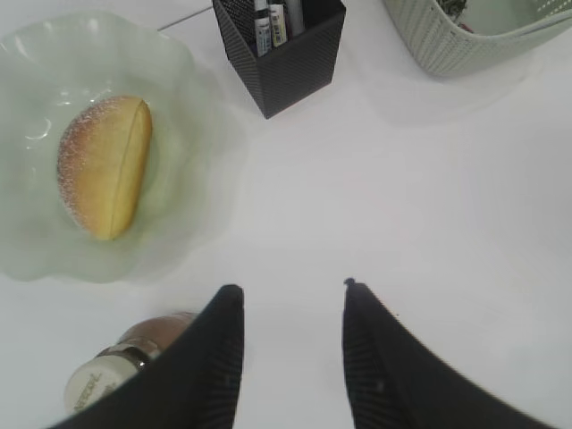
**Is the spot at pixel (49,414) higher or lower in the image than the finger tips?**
lower

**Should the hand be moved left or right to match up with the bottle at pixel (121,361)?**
left

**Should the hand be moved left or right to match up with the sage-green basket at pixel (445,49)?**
right

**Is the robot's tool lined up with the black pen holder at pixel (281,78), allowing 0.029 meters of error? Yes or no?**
no

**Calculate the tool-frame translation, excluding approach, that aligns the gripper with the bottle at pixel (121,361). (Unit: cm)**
left by 9.5 centimeters, then down by 10.1 centimeters

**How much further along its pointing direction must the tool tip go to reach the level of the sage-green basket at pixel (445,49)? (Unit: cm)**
25.0 centimeters

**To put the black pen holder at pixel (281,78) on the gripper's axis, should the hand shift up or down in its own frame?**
up

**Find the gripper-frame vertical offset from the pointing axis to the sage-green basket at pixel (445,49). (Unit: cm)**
up by 5.9 centimeters

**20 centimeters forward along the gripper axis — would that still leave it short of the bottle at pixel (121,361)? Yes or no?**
no

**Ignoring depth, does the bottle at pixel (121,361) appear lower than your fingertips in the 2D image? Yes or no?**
yes

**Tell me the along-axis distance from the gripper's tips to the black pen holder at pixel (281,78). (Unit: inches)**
9.3 inches

